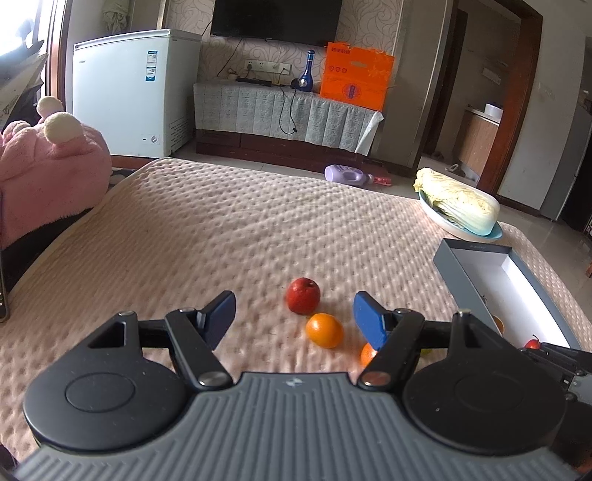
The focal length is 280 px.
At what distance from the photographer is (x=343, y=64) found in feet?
4.674

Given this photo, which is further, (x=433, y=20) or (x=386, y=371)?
(x=433, y=20)

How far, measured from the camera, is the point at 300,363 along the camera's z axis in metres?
0.221

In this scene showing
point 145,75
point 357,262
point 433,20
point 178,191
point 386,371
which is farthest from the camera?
point 433,20

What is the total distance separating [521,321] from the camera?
0.937ft

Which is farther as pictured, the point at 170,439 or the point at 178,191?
the point at 178,191

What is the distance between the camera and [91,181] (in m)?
0.303

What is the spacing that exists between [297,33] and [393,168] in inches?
51.56

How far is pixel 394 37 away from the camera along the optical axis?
160.8cm

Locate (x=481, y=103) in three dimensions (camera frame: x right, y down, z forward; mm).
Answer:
(2463, -1698, 2737)

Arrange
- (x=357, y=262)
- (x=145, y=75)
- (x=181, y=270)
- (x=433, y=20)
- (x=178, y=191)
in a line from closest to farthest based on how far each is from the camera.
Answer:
(x=181, y=270) → (x=357, y=262) → (x=178, y=191) → (x=145, y=75) → (x=433, y=20)

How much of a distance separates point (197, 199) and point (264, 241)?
0.473 feet

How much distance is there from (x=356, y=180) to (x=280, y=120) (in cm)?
60.4

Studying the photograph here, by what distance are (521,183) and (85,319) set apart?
3.247 meters

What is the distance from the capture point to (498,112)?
7.406 feet

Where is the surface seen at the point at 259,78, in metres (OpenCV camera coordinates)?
(-0.274, -1.171, 1.868)

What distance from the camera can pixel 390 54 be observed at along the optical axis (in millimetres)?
1689

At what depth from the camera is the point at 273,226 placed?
0.390m

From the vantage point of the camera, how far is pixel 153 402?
0.047 metres

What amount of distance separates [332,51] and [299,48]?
47.9cm

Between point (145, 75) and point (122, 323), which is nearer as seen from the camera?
point (122, 323)

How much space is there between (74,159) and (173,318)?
0.336 meters

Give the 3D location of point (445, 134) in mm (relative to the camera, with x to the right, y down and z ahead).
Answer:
(1968, -1279, 3064)
